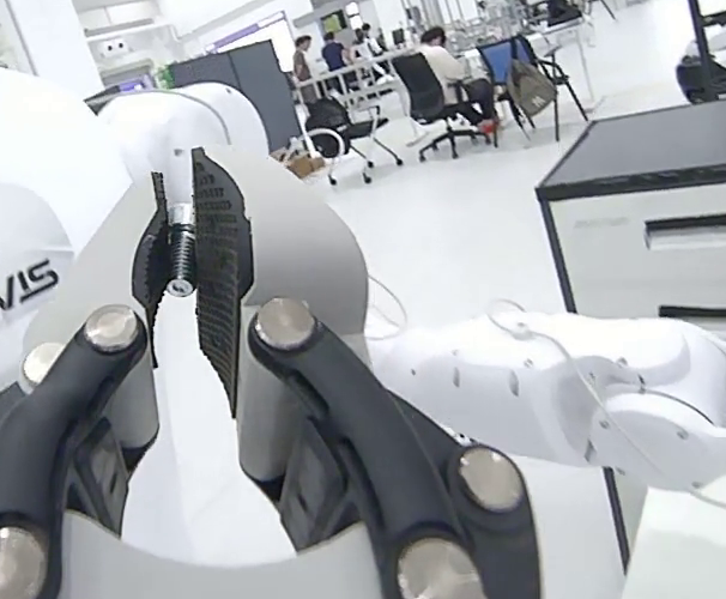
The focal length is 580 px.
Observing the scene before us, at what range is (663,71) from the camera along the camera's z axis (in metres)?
4.600

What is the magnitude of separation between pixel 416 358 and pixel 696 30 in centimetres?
313.3

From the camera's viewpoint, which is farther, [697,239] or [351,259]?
[697,239]

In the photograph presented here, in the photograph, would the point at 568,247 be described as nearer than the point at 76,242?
No

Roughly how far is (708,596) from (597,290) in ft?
1.509

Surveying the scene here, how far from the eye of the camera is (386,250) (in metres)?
3.430

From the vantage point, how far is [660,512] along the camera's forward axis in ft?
2.123

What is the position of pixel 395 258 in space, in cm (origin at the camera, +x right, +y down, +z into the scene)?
(14.9, -22.1, 329.1)

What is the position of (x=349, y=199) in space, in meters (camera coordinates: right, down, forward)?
(-0.144, -0.786, 4.681)

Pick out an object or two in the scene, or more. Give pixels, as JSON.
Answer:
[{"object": "small threaded bolt", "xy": [179, 254]}]

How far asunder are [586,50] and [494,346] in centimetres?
547.7

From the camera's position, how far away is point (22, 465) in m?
0.065

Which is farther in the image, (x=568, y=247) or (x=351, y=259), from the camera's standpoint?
(x=568, y=247)

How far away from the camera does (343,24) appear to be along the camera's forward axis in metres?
6.102

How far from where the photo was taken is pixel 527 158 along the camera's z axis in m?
4.142

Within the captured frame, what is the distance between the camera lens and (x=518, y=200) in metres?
3.453

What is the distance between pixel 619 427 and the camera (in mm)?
439

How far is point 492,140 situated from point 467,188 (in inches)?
37.47
